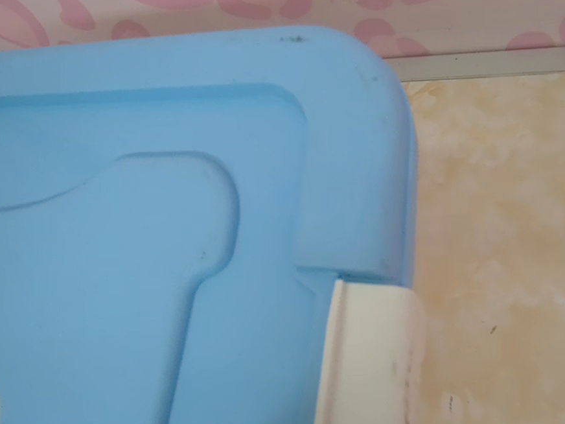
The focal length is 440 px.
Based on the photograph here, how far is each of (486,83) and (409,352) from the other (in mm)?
269

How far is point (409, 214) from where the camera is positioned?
11.0cm

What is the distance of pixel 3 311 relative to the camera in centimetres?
13.6

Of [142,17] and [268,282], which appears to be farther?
[142,17]

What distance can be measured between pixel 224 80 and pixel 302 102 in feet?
0.09

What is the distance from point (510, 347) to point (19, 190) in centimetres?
24.7

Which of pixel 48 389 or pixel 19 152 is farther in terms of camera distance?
pixel 19 152

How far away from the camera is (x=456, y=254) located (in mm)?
268

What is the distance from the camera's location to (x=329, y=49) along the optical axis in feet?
0.41

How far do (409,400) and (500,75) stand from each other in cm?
28.9

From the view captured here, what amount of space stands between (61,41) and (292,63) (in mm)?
398

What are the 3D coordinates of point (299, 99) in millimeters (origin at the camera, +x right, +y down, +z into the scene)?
(5, -28, 122)

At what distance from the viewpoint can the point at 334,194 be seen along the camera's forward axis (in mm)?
109

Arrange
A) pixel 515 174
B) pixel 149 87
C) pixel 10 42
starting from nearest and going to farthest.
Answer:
1. pixel 149 87
2. pixel 515 174
3. pixel 10 42

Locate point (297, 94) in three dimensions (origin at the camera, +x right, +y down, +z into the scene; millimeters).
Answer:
(5, -30, 123)

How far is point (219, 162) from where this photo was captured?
0.13m

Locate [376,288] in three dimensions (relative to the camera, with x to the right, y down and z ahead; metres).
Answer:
(0.022, 0.017, 0.098)

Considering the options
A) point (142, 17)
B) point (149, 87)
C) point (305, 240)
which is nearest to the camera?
point (305, 240)

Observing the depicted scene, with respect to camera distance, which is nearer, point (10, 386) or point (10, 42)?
point (10, 386)

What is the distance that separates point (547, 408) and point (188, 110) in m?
0.23

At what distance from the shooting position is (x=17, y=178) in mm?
157

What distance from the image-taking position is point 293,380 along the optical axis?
0.324 feet

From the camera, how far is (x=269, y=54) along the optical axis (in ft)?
0.43
